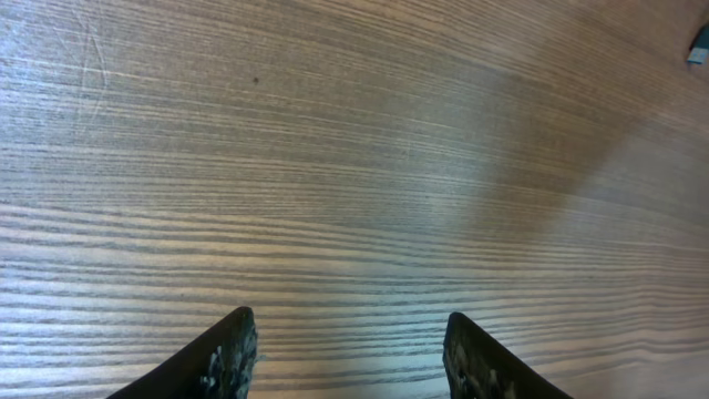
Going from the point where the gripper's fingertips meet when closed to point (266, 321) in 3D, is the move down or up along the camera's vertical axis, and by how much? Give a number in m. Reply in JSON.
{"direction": "down", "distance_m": 0.040}

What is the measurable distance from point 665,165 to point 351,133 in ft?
1.132

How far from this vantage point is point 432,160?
24.4 centimetres

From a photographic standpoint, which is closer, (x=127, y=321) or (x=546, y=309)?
(x=127, y=321)

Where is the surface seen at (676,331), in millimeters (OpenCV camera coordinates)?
(400, 164, 444)

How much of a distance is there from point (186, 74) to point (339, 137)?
8.6 cm

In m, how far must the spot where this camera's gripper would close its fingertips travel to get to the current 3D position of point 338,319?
0.151

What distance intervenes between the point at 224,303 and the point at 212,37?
0.143 meters

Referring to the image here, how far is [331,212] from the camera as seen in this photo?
221mm

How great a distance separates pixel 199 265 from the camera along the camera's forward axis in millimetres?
196

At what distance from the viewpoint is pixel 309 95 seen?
201 millimetres

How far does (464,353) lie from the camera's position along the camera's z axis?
0.261 feet

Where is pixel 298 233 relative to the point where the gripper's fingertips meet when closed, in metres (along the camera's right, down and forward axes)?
(-0.033, -0.014, 0.120)

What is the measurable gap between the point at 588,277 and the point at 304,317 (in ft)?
0.930

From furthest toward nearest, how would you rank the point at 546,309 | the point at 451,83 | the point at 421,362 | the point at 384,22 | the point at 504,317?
the point at 546,309 > the point at 504,317 > the point at 421,362 > the point at 451,83 > the point at 384,22

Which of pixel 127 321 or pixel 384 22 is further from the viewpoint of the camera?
pixel 384 22

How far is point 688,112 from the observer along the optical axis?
0.355m

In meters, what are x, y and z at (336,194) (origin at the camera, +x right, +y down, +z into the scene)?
(-0.012, -0.004, 0.220)

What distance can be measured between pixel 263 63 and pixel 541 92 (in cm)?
20.7

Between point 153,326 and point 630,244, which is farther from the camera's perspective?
point 630,244

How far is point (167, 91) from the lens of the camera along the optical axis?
0.173 meters

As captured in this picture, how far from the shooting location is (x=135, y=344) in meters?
0.191

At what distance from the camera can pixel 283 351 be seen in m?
0.228

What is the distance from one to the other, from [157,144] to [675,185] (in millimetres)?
476

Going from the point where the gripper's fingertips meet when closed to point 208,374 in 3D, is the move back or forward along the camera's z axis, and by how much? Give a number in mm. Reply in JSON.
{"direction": "back", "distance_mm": 29}

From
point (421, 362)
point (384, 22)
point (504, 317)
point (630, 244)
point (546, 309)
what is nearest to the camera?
point (384, 22)

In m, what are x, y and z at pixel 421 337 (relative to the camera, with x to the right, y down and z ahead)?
(0.050, 0.104, 0.273)
